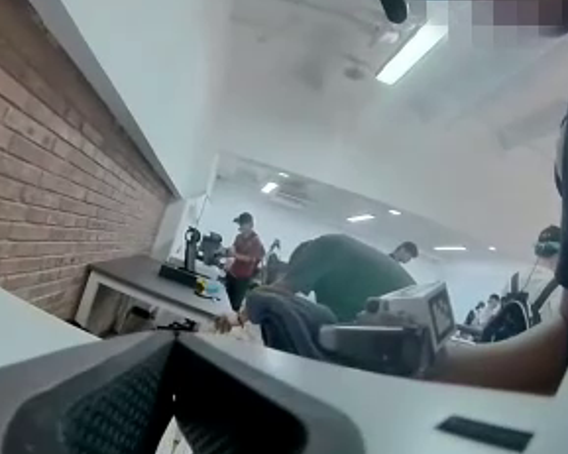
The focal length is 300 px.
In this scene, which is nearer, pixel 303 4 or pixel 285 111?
pixel 303 4

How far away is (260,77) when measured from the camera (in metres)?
3.43

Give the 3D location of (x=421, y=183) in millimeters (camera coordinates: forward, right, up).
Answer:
(4014, 1798, 518)

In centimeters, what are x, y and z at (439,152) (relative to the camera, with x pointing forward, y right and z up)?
(390.6, 203.4, 89.2)

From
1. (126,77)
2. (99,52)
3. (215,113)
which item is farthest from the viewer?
(215,113)

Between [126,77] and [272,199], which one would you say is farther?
[272,199]

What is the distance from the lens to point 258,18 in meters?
2.49

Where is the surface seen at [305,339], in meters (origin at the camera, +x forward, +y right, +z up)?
(0.293, 0.024, -0.106)

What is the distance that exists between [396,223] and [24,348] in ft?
15.03

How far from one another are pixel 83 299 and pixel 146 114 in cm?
103.4

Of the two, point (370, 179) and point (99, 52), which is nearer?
point (99, 52)

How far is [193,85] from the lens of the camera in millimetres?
1831

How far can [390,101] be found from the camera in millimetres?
3651

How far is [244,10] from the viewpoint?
7.853ft

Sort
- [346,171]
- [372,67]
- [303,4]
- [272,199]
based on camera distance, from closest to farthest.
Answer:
[303,4], [372,67], [346,171], [272,199]

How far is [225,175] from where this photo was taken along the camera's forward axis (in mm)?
4168

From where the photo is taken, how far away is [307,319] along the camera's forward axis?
0.30 metres

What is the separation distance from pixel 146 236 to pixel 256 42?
2326 millimetres

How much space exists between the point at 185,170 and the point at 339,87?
84.80 inches

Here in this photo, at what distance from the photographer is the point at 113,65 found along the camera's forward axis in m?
0.67

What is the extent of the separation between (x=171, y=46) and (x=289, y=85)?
2.58 meters

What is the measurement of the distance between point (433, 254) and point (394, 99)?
231.0 centimetres

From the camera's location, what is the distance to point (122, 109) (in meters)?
0.91
